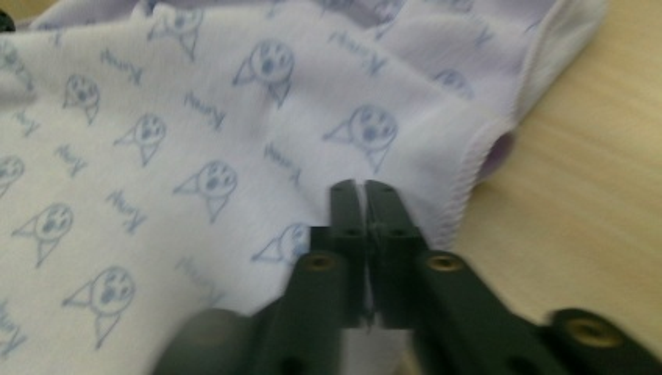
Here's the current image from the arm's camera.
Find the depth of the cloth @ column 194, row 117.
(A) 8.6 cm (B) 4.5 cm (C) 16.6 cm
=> C
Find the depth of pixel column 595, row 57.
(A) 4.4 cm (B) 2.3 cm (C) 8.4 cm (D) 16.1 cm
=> D
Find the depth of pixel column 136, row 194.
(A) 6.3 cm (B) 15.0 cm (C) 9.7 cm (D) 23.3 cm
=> B
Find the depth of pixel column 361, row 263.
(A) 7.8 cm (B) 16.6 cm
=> A
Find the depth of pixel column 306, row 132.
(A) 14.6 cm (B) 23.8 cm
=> A
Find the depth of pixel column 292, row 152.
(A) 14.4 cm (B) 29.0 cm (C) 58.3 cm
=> A
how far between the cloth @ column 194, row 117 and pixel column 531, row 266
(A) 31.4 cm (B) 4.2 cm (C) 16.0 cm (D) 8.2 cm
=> C
